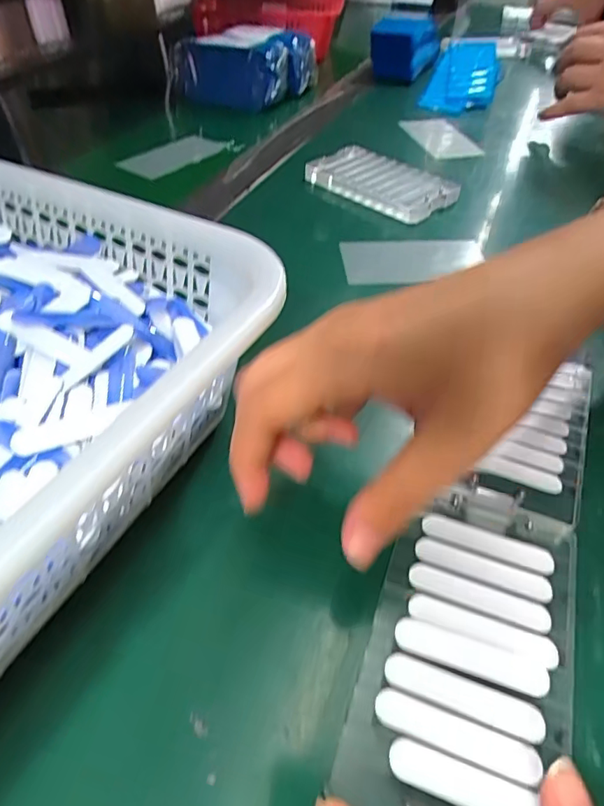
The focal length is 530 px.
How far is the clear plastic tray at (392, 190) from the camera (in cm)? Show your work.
Endpoints: (318, 158), (446, 208)
Real size: about 12.1 cm
Size in pixels = sqrt((446 - 318)^2 + (208 - 158)^2) = 137 px
Distance = focal length * real size / size in pixels = 530 * 12.1 / 137 = 46.8 cm
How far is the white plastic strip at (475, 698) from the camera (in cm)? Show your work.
Endpoints: (385, 666), (546, 730)
Real size: about 5.7 cm
Size in pixels = sqrt((546 - 385)^2 + (730 - 666)^2) = 173 px
Distance = focal length * real size / size in pixels = 530 * 5.7 / 173 = 17.5 cm
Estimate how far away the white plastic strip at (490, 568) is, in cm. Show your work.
Endpoints: (415, 547), (552, 594)
Real size: about 5.6 cm
Size in pixels = sqrt((552 - 415)^2 + (594 - 547)^2) = 145 px
Distance = focal length * real size / size in pixels = 530 * 5.6 / 145 = 20.5 cm
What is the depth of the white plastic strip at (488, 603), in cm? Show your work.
Endpoints: (408, 573), (551, 623)
Real size: about 5.7 cm
Size in pixels = sqrt((551 - 408)^2 + (623 - 573)^2) = 151 px
Distance = focal length * real size / size in pixels = 530 * 5.7 / 151 = 20.0 cm
